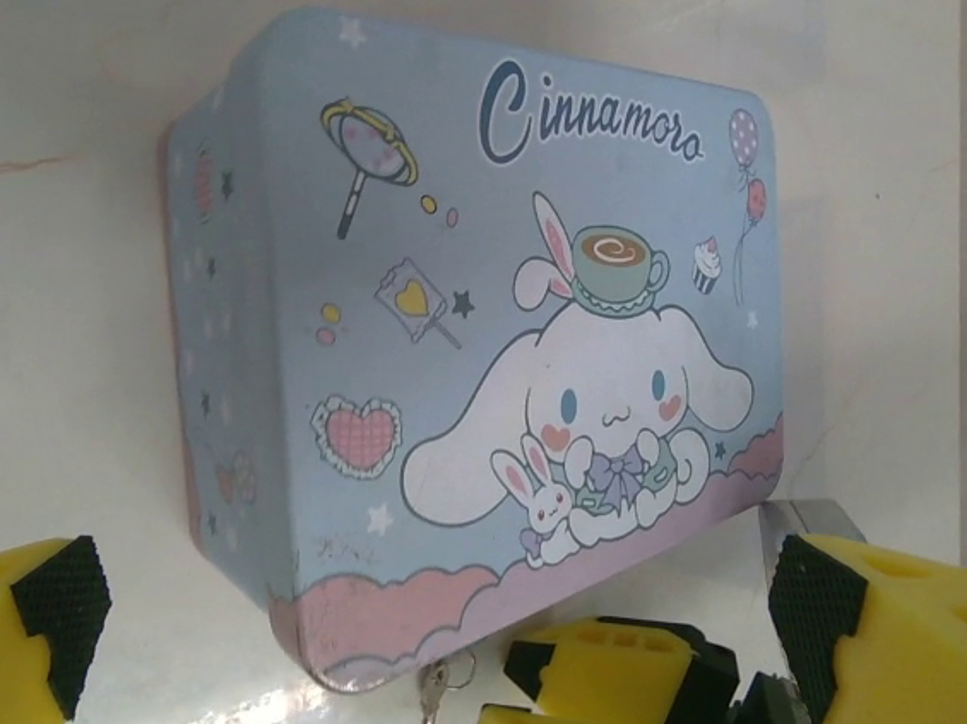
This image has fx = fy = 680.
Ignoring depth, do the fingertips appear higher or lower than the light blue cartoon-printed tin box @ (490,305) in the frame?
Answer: lower
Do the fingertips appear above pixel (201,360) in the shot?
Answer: no
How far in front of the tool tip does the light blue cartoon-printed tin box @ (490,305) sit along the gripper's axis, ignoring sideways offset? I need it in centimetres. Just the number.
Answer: 6
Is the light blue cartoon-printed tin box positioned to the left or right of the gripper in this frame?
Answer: right
